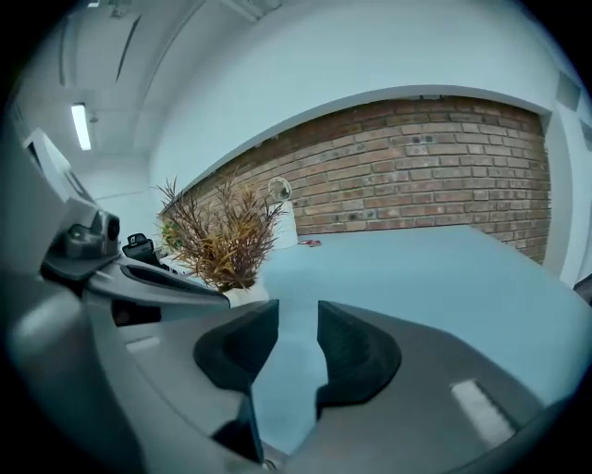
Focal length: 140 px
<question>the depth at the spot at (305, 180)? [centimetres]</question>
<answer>approximately 78.8 centimetres</answer>
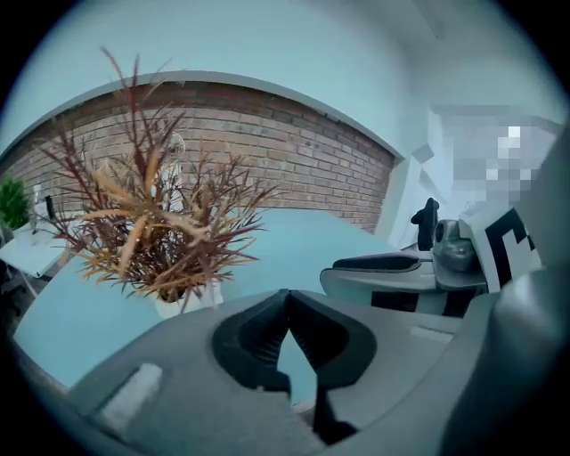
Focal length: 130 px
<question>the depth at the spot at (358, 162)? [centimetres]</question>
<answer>approximately 96.5 centimetres</answer>
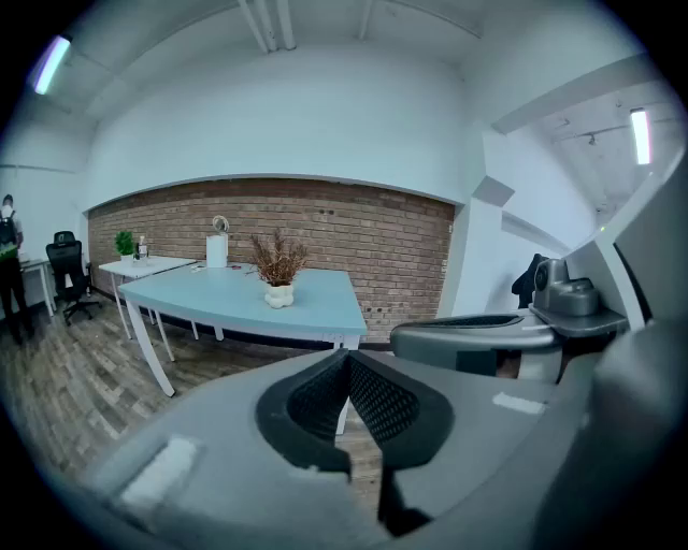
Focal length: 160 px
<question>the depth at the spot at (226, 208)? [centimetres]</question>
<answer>approximately 106.2 centimetres</answer>
